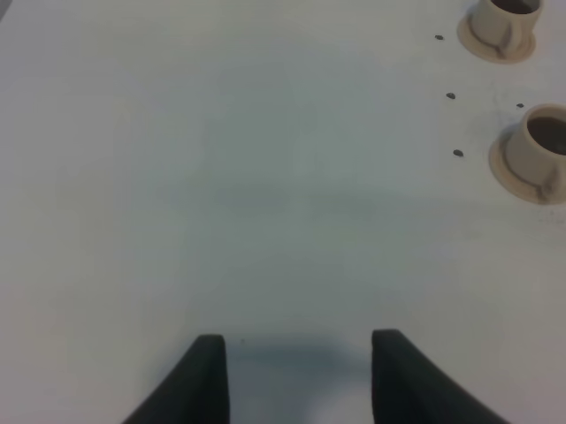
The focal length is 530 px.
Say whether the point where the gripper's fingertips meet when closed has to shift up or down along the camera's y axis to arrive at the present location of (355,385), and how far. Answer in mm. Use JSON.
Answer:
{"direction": "down", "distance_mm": 67}

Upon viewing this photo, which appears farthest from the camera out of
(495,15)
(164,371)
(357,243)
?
(495,15)

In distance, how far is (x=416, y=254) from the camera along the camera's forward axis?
0.36 meters

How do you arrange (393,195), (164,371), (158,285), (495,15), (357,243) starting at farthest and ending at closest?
1. (495,15)
2. (393,195)
3. (357,243)
4. (158,285)
5. (164,371)

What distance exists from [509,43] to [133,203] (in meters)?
0.34

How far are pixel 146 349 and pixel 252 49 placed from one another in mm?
280

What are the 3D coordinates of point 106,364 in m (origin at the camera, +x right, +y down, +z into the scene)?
(-0.102, 0.084, 0.304)

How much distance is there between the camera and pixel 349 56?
18.70 inches

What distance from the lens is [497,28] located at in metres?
0.46

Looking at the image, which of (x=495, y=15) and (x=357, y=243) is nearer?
(x=357, y=243)

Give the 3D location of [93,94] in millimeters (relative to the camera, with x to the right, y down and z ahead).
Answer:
(-153, -95, 425)

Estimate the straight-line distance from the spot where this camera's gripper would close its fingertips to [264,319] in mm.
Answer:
207

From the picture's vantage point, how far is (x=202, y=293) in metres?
0.33

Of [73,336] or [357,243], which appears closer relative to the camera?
[73,336]

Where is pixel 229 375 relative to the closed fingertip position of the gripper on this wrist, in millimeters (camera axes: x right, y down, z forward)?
(-37, 61, 182)

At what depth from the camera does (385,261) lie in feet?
1.18

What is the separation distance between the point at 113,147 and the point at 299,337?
0.646ft

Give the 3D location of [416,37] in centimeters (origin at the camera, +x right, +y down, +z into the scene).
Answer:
(11.9, -16.4, 49.7)

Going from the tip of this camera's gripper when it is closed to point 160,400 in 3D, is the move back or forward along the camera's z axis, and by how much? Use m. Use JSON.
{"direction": "back", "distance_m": 0.033}

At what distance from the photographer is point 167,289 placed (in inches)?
13.15

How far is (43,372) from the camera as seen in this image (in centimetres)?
29.9

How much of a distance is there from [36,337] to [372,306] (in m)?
0.20

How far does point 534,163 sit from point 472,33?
0.16 meters

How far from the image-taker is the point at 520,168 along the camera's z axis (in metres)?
0.40

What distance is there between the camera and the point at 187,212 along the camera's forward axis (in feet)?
1.21

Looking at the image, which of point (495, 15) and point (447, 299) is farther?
point (495, 15)

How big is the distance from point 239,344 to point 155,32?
0.30 m
